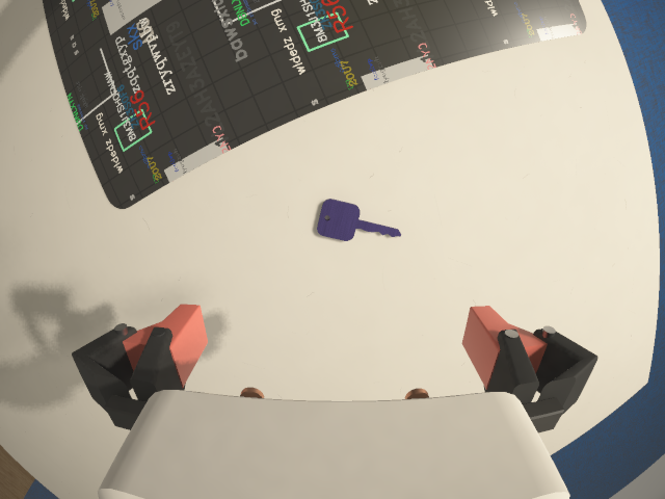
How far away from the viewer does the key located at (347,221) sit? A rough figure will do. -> Estimated at 24 cm.
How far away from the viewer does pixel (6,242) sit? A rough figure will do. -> Estimated at 23 cm.
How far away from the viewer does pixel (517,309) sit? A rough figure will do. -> Estimated at 27 cm.
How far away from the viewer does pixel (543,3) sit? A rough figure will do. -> Estimated at 18 cm.
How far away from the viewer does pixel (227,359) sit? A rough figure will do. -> Estimated at 28 cm.
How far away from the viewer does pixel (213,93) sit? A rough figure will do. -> Estimated at 20 cm.
